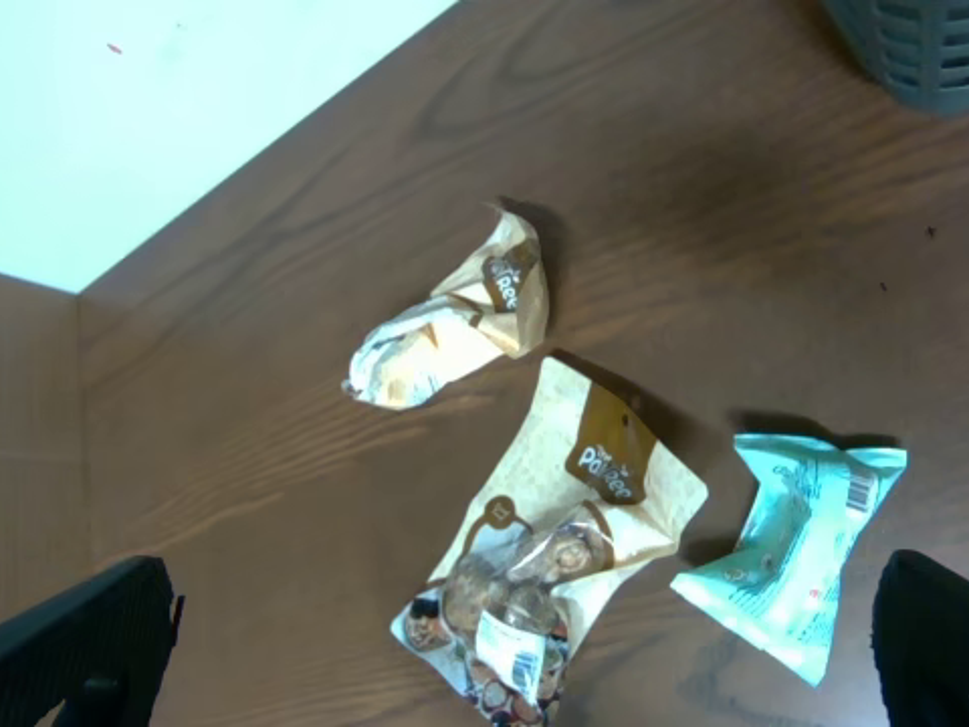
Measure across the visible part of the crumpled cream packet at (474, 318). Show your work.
Physical span ≈ 16.2 cm
Opposite edges: (385, 407), (540, 254)
Span in the image = sqrt((540 - 385)^2 + (407 - 254)^2) = 218 px
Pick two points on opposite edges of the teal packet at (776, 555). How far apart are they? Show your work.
Physical span ≈ 11.4 cm
Opposite edges: (744, 639), (822, 439)
Span in the image = sqrt((822 - 744)^2 + (639 - 439)^2) = 215 px
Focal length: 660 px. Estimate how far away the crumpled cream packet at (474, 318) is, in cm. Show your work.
Distance from the camera = focal length * physical span / span in the image = 660 * 16.2 / 218 = 49.0 cm
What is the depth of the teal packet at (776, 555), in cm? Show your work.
Distance from the camera = focal length * physical span / span in the image = 660 * 11.4 / 215 = 35.0 cm
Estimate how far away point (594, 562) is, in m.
0.393
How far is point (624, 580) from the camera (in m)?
0.410
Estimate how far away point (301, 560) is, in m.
0.549
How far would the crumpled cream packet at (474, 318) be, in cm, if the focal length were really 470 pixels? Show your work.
Distance from the camera = focal length * physical span / span in the image = 470 * 16.2 / 218 = 34.9 cm
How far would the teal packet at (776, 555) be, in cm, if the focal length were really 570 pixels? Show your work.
Distance from the camera = focal length * physical span / span in the image = 570 * 11.4 / 215 = 30.2 cm
